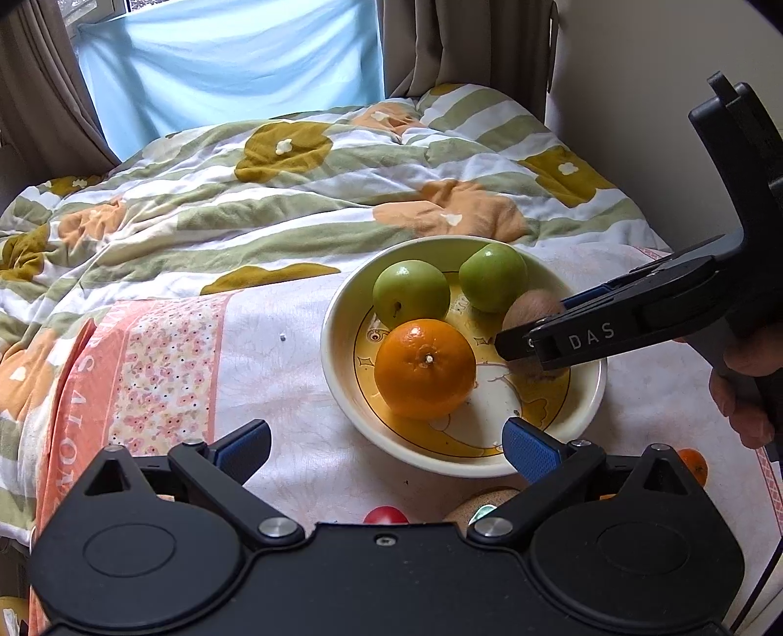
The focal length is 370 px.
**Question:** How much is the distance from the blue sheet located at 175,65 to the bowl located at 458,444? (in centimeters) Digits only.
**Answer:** 153.9

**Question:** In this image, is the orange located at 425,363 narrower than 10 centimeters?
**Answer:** Yes

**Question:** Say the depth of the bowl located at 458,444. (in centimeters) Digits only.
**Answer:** 22.3

